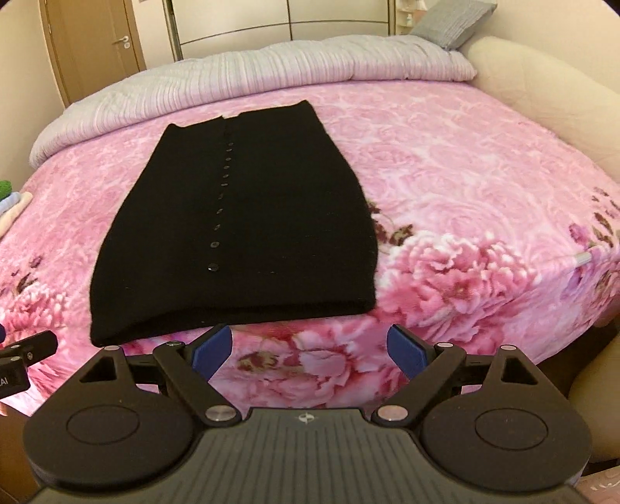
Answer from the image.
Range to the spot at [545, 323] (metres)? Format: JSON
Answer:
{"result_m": 0.350}
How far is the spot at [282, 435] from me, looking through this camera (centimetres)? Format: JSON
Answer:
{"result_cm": 5.1}
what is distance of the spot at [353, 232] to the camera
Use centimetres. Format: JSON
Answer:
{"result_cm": 33.5}
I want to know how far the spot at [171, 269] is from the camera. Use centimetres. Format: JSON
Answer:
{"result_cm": 31.1}
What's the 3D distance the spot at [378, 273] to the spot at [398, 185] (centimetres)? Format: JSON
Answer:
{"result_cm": 19.0}
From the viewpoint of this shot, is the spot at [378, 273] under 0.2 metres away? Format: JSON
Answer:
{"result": false}
